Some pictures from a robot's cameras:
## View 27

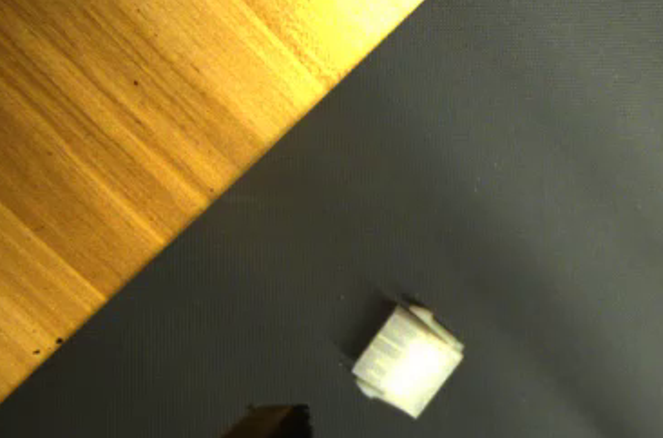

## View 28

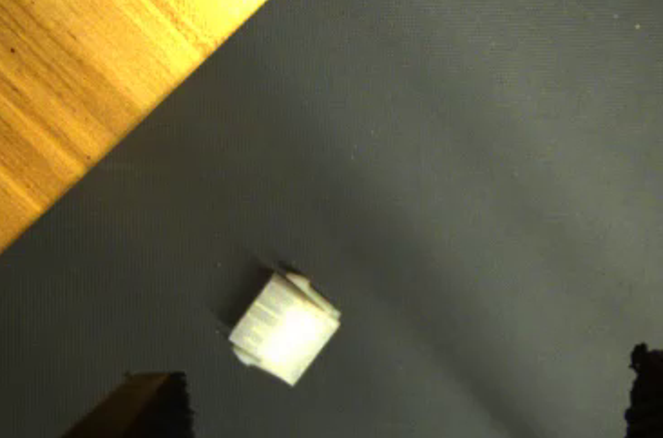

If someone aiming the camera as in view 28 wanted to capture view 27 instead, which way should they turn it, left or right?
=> left
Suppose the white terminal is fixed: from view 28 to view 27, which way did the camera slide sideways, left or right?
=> left
